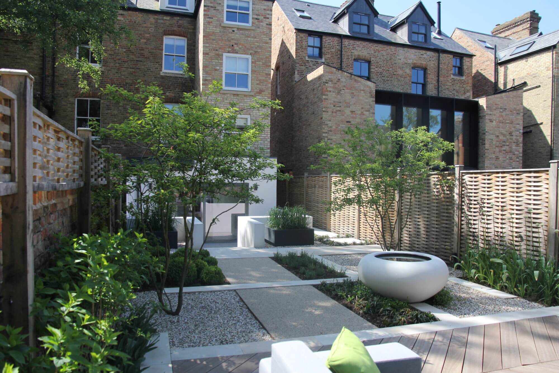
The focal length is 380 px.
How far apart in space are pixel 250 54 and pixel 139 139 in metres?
12.0

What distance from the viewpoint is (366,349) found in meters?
2.30

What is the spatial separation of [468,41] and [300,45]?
12.0m

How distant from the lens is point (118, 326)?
11.4 feet

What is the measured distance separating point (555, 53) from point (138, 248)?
22597 millimetres

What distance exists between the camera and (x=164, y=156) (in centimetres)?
454

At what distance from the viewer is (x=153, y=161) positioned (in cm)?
478

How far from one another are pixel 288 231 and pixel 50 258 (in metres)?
7.24

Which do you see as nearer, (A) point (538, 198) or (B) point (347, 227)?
(A) point (538, 198)

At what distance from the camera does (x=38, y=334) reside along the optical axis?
2543 millimetres

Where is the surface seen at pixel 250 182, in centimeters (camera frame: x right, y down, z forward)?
(-111, -14, 1489)

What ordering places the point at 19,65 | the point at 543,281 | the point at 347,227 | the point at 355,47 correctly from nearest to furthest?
the point at 543,281
the point at 347,227
the point at 19,65
the point at 355,47

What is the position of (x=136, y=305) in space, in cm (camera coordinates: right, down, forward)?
(-182, 152, 490)

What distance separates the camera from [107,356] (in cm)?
243

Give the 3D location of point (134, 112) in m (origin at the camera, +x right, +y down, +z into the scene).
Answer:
(-1.78, -0.91, 4.72)

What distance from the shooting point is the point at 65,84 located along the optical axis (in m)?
16.0

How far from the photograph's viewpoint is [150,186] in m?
4.65

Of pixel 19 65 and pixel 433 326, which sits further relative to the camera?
pixel 19 65

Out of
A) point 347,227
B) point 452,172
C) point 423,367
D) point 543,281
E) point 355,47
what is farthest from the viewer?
point 355,47

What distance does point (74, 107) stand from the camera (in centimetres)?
1609

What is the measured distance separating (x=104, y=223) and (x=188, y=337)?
3.00 meters

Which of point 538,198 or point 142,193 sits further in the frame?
point 538,198

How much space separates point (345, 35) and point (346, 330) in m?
18.4
